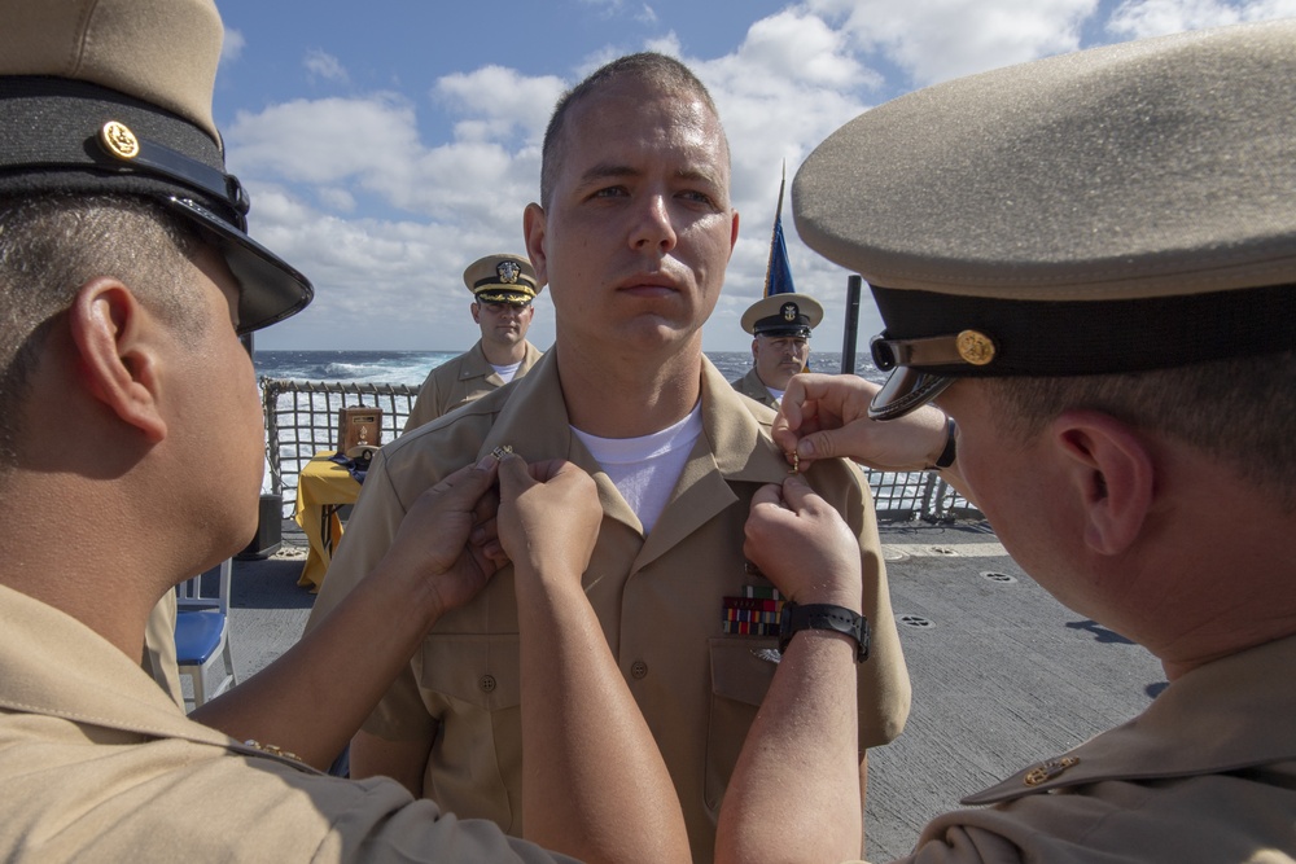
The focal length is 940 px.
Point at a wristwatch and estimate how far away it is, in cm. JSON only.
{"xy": [823, 622], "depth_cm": 64.2}
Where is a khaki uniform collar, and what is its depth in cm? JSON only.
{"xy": [700, 476], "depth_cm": 79.1}
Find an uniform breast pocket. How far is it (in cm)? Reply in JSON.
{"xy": [473, 724], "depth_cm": 74.5}
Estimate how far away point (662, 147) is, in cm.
75.3
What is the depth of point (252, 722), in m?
0.639
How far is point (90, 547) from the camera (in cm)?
49.8
